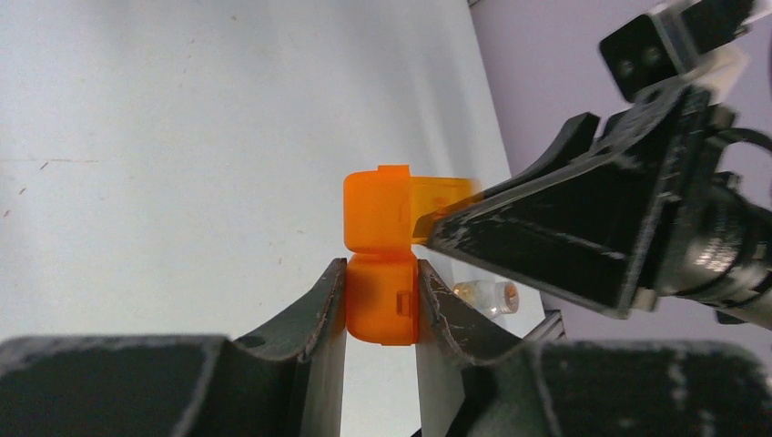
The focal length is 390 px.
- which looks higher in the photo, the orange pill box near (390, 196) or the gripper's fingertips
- The orange pill box near (390, 196)
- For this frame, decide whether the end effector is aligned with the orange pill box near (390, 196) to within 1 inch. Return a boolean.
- False
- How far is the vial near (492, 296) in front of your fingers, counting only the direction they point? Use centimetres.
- 15.7 centimetres
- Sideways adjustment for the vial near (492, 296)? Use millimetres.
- Right: 129 millimetres
